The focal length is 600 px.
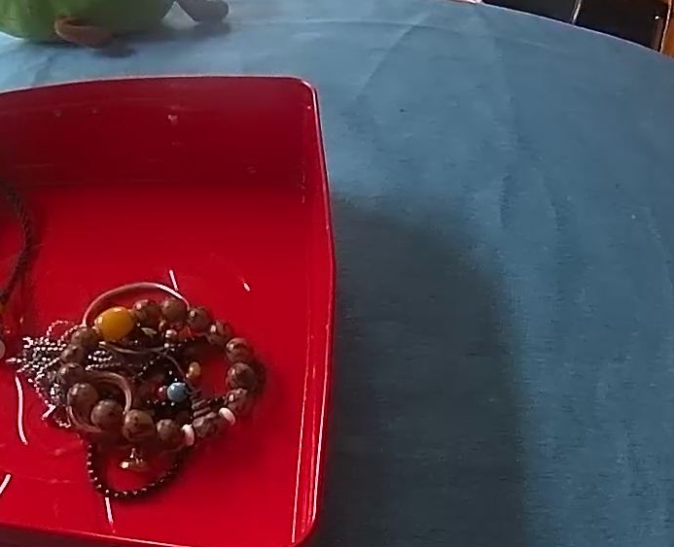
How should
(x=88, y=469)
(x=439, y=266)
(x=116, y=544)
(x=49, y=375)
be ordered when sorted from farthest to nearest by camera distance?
(x=439, y=266) > (x=49, y=375) > (x=88, y=469) > (x=116, y=544)

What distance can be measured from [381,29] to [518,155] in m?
0.19

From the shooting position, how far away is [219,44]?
0.46m

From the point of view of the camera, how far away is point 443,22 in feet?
1.76

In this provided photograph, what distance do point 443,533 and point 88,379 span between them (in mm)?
146

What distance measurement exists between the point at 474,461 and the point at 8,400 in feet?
0.64

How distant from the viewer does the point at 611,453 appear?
0.780ft

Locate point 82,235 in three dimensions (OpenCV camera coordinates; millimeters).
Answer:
(-129, -23, 290)

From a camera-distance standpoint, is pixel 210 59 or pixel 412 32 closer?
pixel 210 59

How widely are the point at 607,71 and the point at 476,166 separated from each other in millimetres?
292

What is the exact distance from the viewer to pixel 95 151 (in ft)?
0.99

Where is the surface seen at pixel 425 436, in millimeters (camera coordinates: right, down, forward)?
(37, 62, 231)

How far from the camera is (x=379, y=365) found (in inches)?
9.92

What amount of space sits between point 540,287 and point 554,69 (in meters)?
0.30

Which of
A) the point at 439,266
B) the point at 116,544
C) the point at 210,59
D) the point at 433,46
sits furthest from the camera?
the point at 433,46

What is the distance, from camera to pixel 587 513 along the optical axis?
0.711ft

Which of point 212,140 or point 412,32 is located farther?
point 412,32

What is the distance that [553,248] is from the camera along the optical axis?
32.2cm

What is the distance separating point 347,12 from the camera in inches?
20.74

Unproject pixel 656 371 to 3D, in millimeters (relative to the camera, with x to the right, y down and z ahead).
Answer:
(167, 38, 274)

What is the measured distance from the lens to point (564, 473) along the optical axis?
0.749ft

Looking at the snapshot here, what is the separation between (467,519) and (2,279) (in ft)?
0.79

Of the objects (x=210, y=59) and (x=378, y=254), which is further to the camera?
(x=210, y=59)
